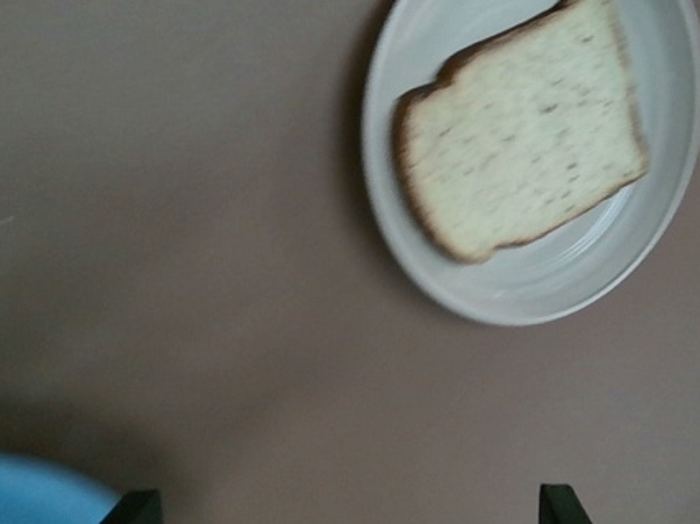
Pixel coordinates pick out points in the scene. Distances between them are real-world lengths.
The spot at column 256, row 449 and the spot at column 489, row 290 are 142 millimetres apart.
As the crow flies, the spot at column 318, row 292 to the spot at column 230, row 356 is 50 millimetres.
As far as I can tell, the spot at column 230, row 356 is 297 millimetres from the camera.
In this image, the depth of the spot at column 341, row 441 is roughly 332 millimetres.
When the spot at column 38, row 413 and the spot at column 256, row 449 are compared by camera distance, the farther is the spot at column 256, row 449.
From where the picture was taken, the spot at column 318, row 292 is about 307 millimetres away.
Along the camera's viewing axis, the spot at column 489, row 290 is 328 millimetres out.
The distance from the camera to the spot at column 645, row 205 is 349 millimetres.
